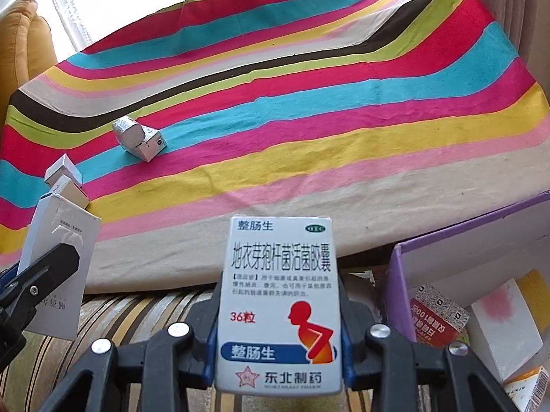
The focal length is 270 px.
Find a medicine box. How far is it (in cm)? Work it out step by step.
Pixel: (280, 304)
Opposite edges: (219, 305), (340, 307)
Size in the image = √((340 - 219)² + (307 - 305)²) = 121 px
True size ≈ 4.0 cm
Depth = focal length · true size / size in the image = 270 · 4.0 / 121 = 8.9 cm
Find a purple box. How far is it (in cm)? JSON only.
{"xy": [496, 225], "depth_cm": 17.1}
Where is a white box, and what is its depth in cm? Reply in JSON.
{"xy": [78, 285], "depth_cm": 12.9}
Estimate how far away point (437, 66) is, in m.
0.308
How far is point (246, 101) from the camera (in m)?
0.328
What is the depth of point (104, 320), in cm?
16.2
